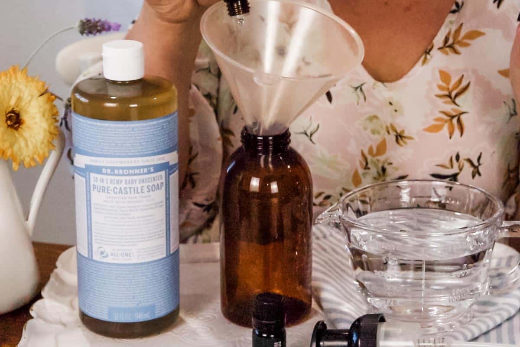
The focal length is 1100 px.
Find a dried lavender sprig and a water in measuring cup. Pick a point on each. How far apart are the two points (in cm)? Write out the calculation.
Dried lavender sprig: at (82, 29), depth ≈ 110.6 cm
Water in measuring cup: at (420, 263), depth ≈ 83.9 cm
Difference in the image plane ≈ 36.7 cm
Depth difference = 110.6 − 83.9 = 26.7 cm
Distance = √(difference in the image plane² + depth difference²) = √(36.7² + 26.7²) = 45.4 cm
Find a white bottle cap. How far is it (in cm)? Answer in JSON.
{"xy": [123, 60], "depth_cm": 81.3}
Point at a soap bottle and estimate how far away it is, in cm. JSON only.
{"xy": [125, 196], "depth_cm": 82.6}
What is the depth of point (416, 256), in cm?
84.0
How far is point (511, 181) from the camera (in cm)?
108.6
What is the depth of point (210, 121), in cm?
108.1
